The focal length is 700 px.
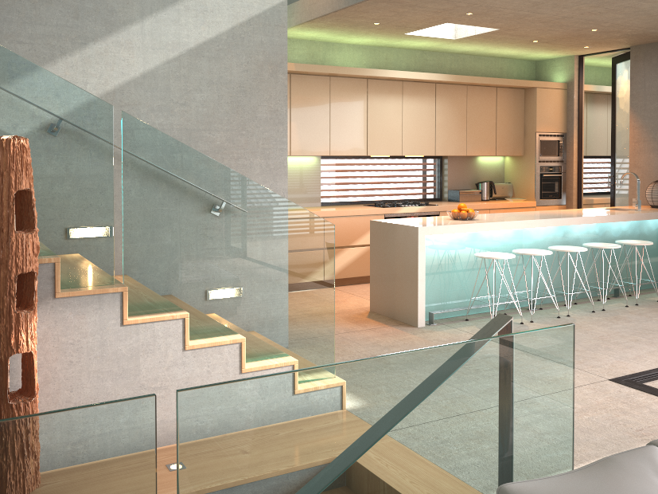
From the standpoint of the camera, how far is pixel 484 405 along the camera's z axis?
2172 millimetres

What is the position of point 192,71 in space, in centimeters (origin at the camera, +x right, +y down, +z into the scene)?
(-101, -129, 510)

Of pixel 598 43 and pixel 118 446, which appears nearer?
pixel 118 446

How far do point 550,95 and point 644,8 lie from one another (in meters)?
3.13

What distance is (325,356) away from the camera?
437 centimetres

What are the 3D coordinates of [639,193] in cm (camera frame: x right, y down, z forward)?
(359, -62, 805)

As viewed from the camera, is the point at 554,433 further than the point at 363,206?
No

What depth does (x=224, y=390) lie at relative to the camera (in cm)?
175

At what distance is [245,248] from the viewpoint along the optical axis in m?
4.03

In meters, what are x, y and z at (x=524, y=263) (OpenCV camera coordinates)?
(1.99, 0.16, 7.16)

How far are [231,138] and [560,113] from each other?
20.1 feet

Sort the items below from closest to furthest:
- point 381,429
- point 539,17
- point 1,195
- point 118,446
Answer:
point 118,446
point 381,429
point 1,195
point 539,17

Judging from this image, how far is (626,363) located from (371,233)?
8.65 ft

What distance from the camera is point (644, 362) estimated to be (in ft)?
17.4

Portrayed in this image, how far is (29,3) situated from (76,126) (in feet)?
5.18

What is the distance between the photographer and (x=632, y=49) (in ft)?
28.9

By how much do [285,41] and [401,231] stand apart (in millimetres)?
2074

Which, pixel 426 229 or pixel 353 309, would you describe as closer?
pixel 426 229

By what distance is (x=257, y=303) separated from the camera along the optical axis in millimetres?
4108

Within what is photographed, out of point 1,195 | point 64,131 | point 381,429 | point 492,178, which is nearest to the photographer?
point 381,429

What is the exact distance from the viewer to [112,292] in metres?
3.61

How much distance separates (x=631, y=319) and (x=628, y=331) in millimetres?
497

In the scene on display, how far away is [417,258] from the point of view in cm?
630
